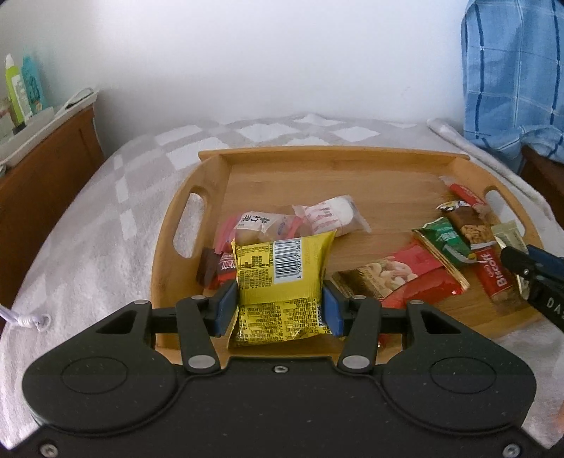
nearer to lens (the spot at column 351, row 223 / the spot at column 474, row 99) = the spot at column 351, row 223
real distance the spot at column 187, row 25 to the spot at column 474, row 99 = 24 inches
depth to the spot at column 187, row 25 = 15 inches
extra depth of the spot at column 488, row 131 over the spot at column 187, row 333 = 14 inches
lens-to-spot at column 457, row 350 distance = 2 inches
3D distance between the spot at column 457, row 350 and the spot at column 351, row 223 = 7 inches
viewer distance to the spot at column 77, row 317 = 7 inches
the spot at column 187, row 333 ↔ the spot at column 77, row 317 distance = 8 inches
